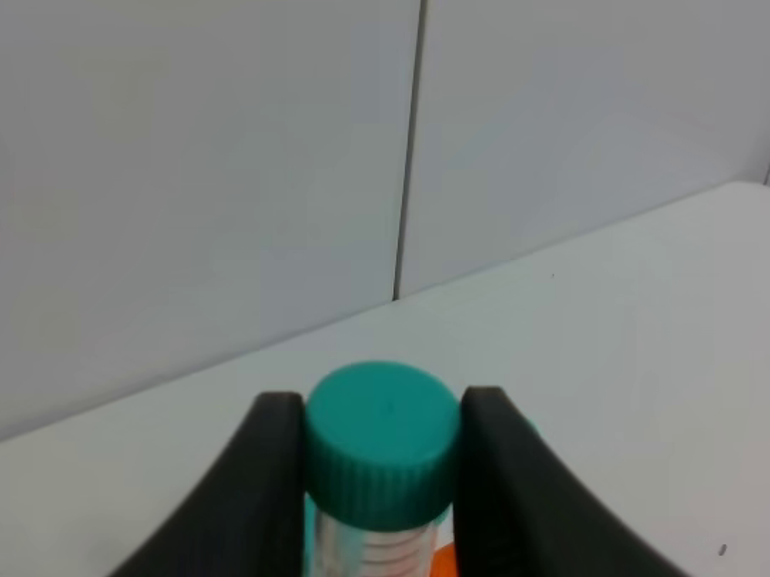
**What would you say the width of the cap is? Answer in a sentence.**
The real-world width of the cap is close to 19 mm.

